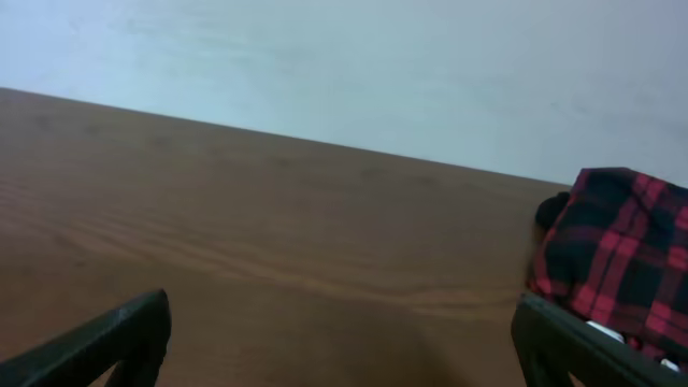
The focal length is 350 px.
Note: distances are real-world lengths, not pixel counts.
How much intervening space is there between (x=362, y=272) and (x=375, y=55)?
34.7 centimetres

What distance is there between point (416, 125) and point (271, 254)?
34.7 cm

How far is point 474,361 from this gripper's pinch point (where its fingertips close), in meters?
0.239

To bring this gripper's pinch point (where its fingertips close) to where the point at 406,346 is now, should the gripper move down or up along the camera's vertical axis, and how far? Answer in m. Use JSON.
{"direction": "down", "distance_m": 0.092}

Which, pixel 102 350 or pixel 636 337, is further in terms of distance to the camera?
pixel 636 337

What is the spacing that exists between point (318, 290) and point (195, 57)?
0.459 m

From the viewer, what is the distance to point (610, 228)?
35.5cm

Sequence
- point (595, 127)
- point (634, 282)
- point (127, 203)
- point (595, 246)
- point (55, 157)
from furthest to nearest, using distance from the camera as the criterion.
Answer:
point (595, 127)
point (55, 157)
point (127, 203)
point (595, 246)
point (634, 282)

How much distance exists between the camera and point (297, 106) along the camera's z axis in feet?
1.948

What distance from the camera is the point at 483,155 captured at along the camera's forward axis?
59.4cm

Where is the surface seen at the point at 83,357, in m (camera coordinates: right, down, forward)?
(-0.048, 0.031, 0.065)

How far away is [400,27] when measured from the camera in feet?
1.686

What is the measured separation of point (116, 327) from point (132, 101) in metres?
0.675

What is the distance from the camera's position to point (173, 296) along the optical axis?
0.297 metres

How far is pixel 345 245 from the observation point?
1.267 ft

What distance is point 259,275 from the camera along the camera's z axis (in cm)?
33.0

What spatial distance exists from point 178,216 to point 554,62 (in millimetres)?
556

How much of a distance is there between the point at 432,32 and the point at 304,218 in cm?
33.4

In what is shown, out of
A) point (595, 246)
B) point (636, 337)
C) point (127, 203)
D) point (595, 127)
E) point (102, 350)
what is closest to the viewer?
point (102, 350)

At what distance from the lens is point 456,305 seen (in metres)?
0.331

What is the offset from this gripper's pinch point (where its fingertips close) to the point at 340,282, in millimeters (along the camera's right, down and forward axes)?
(0, 52, 243)

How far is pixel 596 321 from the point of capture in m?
0.310

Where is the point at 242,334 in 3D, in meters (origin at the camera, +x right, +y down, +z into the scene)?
(-0.078, 0.113, 0.274)

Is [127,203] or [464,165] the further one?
[464,165]

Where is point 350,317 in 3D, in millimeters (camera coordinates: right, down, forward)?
(9, 110, 304)

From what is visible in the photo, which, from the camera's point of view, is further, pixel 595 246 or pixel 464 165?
pixel 464 165

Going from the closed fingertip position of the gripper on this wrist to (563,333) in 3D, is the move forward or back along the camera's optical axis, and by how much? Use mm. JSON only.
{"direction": "back", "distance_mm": 20}
